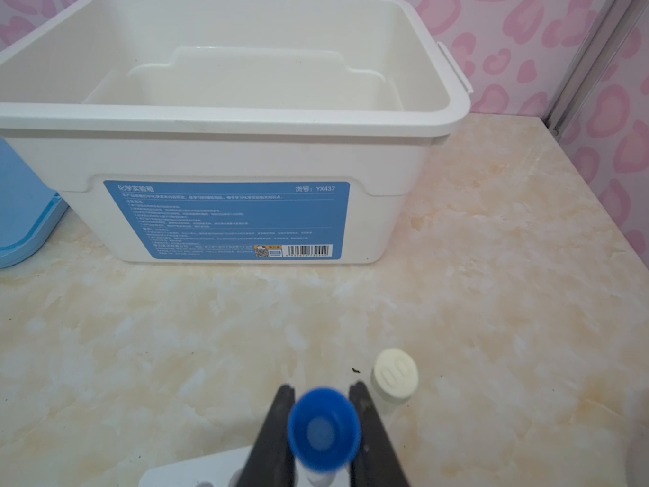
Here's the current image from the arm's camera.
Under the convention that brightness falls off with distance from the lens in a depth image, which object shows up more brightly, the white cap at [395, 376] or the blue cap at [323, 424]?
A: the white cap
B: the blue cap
B: the blue cap
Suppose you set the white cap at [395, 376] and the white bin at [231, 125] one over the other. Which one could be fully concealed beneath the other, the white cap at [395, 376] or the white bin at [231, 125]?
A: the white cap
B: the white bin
A: the white cap
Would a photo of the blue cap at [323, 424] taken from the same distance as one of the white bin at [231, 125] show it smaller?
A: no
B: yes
B: yes
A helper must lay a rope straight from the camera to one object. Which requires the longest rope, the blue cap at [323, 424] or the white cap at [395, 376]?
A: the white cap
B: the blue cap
A: the white cap
